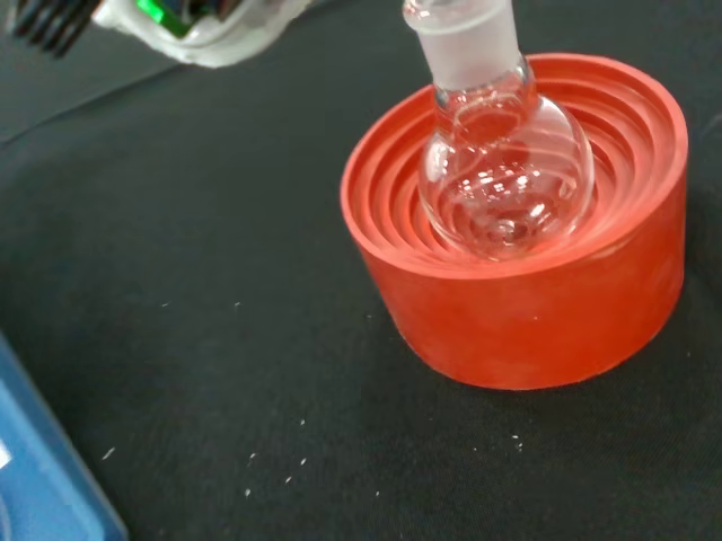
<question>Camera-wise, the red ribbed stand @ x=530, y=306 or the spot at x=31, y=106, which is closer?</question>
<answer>That's the red ribbed stand @ x=530, y=306.</answer>
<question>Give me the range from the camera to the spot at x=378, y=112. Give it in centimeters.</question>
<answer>It's about 31.3 cm away.</answer>
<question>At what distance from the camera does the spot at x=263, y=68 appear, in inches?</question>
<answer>I'd estimate 14.7 in.</answer>
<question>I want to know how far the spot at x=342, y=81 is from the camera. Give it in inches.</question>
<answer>That's 13.4 in.</answer>
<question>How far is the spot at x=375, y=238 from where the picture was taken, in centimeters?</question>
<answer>I'd estimate 19.2 cm.</answer>
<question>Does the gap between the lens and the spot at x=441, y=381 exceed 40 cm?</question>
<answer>No.</answer>
